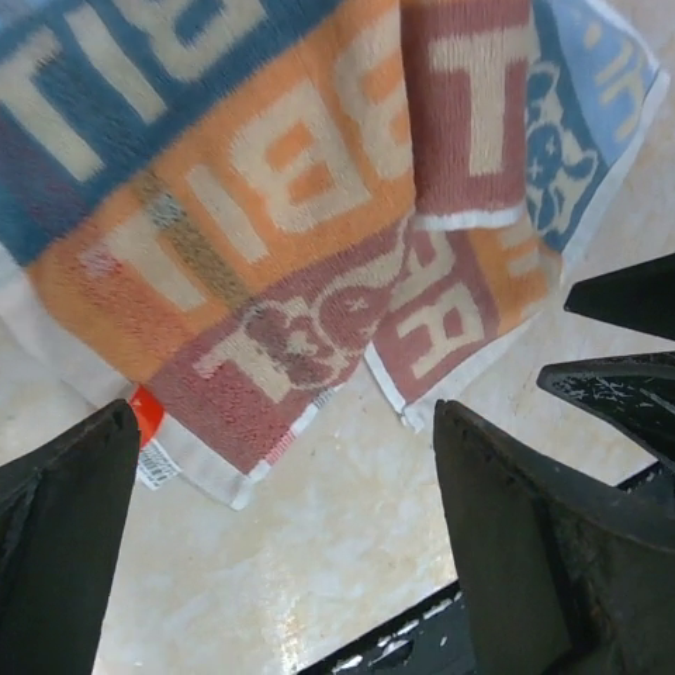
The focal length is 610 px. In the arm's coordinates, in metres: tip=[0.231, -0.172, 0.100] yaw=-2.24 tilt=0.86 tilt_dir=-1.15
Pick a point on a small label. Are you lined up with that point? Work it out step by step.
Small label: pixel (156, 464)
Where the gripper would land if lowered straight down: (176, 363)
Gap right in the picture ≈ -0.007 m
Gap up in the picture ≈ -0.038 m
Picture right, in the arm's axes = (cos(yaw), sin(yaw)) = (cos(-2.24), sin(-2.24)) = (-0.620, -0.784)
Picture up, in the arm's axes = (-sin(yaw), cos(yaw)) = (0.784, -0.620)
Move = gap right × picture right + gap up × picture up = -0.007 × (-0.620, -0.784) + (-0.038) × (0.784, -0.620) = (-0.025, 0.029) m
Target = tip + move = (0.231, -0.172) + (-0.025, 0.029) = (0.206, -0.143) m
Distance to move = √((-0.025)² + 0.029²) = 0.038 m
Lined up (within 0.02 m)? 0.038 ≥ 0.02, so no
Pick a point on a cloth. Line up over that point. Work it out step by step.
Cloth: pixel (201, 176)
Where the gripper would land if lowered straight down: (176, 363)
Gap right in the picture ≈ 0.005 m
Gap up in the picture ≈ 0.065 m
Picture right, in the arm's axes = (cos(yaw), sin(yaw)) = (cos(-2.24), sin(-2.24)) = (-0.620, -0.784)
Picture up, in the arm's axes = (-sin(yaw), cos(yaw)) = (0.784, -0.620)
Move = gap right × picture right + gap up × picture up = 0.005 × (-0.620, -0.784) + 0.065 × (0.784, -0.620) = (0.048, -0.044) m
Target = tip + move = (0.231, -0.172) + (0.048, -0.044) = (0.279, -0.216) m
Distance to move = √(0.048² + (-0.044)²) = 0.065 m
Lined up already (within 0.02 m)? 0.065 ≥ 0.02, so no
